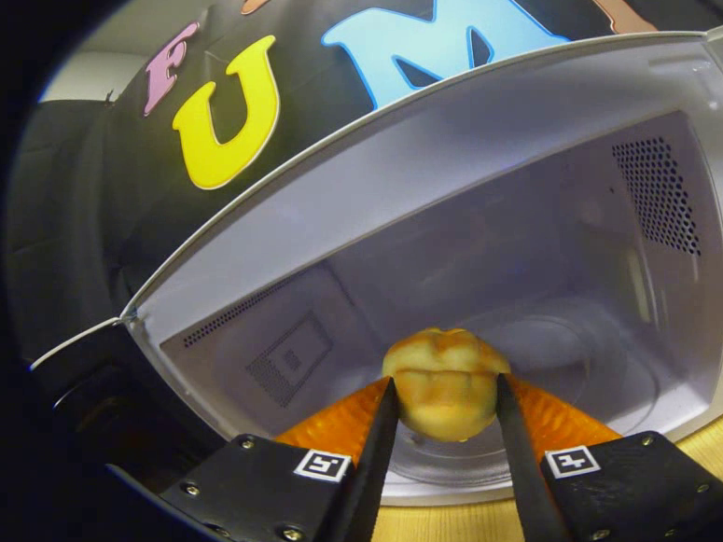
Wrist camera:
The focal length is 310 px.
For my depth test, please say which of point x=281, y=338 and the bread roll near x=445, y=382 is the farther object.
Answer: Point x=281, y=338.
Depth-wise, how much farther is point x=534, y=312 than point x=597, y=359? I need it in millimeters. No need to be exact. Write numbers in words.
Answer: One hundred nine millimetres.
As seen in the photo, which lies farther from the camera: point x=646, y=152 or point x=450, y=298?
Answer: Point x=450, y=298.
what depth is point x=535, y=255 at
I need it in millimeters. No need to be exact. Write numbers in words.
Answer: Two hundred ninety-two millimetres.
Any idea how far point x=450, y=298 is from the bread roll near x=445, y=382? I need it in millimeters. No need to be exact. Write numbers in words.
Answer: Two hundred thirty millimetres.
